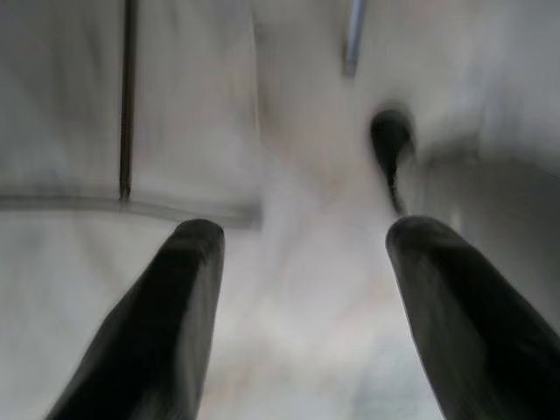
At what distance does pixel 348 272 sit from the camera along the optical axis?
0.650 m

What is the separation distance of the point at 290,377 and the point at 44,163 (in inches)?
29.00

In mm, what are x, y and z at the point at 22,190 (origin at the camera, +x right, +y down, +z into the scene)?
(-618, -44, 834)

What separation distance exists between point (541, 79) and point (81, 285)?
3.259 ft

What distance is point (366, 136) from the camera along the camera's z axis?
23.80 inches

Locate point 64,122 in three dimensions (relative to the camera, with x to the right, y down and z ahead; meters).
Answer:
(-0.507, -0.199, 0.817)

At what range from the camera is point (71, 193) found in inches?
31.99

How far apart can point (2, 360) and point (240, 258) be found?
71.7 centimetres

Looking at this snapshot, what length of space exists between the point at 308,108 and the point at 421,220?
0.542 metres

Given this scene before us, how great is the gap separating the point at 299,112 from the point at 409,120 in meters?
0.185

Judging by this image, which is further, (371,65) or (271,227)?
(271,227)

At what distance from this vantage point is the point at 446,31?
0.559 meters

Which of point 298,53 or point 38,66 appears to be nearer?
point 298,53

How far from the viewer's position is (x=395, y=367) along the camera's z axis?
67.1 cm

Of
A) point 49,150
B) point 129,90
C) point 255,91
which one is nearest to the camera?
point 129,90

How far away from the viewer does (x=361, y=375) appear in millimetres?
687

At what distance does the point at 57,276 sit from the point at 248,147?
57.7 cm

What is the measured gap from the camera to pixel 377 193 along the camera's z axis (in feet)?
2.027

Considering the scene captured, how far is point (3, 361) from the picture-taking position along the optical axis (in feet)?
2.917

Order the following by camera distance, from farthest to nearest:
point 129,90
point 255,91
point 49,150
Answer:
point 49,150 > point 255,91 > point 129,90

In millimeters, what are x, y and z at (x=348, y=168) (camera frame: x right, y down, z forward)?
(113, -70, 619)

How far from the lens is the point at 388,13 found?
0.564m
